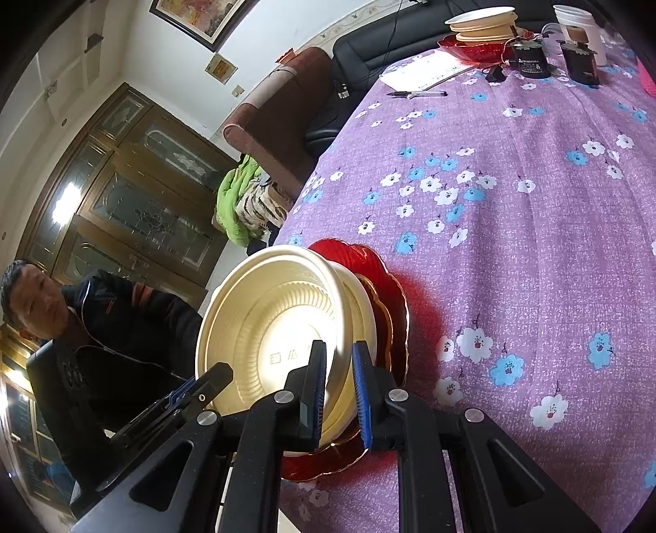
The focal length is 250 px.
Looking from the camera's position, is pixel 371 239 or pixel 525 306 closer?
pixel 525 306

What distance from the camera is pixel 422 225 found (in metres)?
0.216

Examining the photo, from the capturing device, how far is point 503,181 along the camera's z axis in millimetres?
175

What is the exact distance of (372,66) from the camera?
1037 mm

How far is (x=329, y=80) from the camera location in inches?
49.48

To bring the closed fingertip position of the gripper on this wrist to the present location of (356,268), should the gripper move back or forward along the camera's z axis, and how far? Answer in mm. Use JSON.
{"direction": "forward", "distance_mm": 56}

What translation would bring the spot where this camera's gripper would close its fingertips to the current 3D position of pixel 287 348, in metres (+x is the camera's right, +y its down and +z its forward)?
(-0.037, 0.014, 0.058)

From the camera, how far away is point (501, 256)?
15.6cm

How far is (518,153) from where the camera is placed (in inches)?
6.78

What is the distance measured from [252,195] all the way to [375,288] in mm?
1813

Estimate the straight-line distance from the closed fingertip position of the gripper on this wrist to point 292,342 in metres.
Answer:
0.067

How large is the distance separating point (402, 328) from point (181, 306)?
674mm

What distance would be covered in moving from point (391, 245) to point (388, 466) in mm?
185

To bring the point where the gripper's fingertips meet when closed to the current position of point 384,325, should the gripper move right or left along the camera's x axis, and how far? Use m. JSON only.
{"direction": "right", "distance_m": 0.030}

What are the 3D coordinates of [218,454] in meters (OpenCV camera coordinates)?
(-0.037, 0.055, 0.060)

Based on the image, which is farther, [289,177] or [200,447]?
[289,177]

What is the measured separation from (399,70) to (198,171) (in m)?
2.978

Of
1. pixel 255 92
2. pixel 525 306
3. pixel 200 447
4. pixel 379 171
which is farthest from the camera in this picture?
pixel 255 92

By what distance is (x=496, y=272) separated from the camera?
0.506 ft

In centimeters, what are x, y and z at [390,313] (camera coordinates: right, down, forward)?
(3.5, 2.0, 15.5)

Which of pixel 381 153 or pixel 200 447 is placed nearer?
pixel 200 447

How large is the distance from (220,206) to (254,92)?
1190 millimetres

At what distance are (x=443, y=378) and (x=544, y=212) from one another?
150 millimetres

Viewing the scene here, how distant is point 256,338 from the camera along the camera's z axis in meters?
0.207

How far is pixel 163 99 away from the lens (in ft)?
6.366

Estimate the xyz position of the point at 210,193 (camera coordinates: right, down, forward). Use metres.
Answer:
(-1.545, -1.109, 2.740)

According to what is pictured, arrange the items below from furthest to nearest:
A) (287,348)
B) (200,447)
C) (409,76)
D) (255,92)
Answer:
(255,92) > (409,76) > (287,348) > (200,447)
